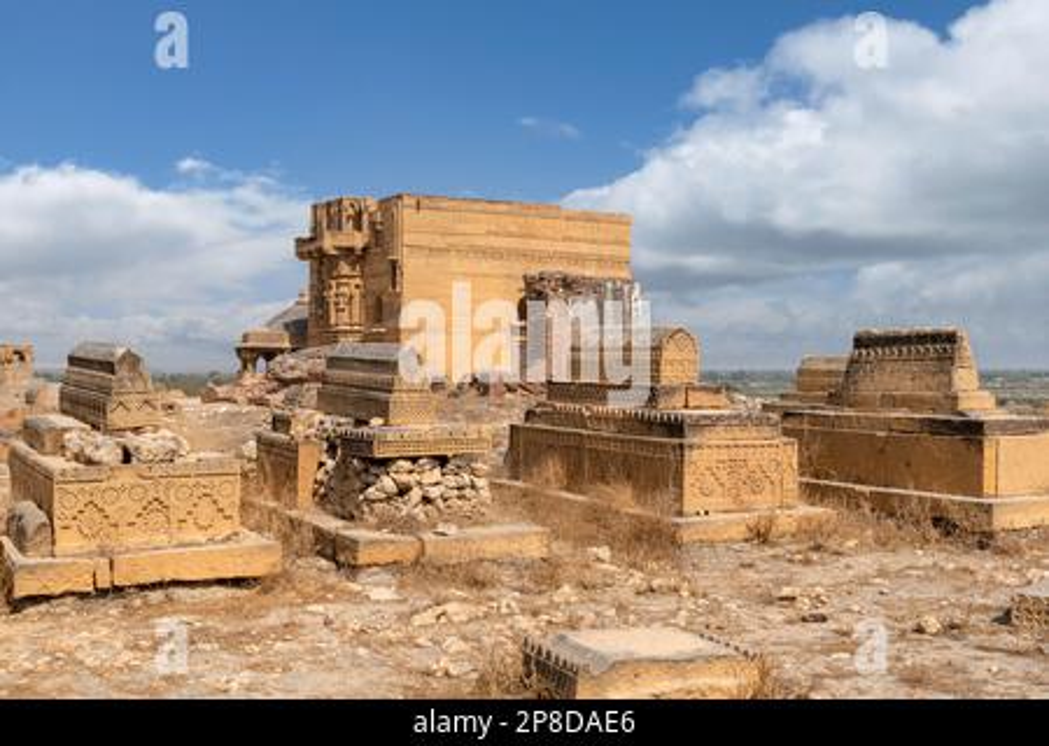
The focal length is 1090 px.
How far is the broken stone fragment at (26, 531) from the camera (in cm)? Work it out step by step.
Opposite edges: (28, 500), (28, 555)
True size: about 34.4 cm
Size in pixels = 555 - 500 = 55 px
Distance from the camera = focal length * true size / size in pixels = 1090 * 34.4 / 55 = 681.7 cm
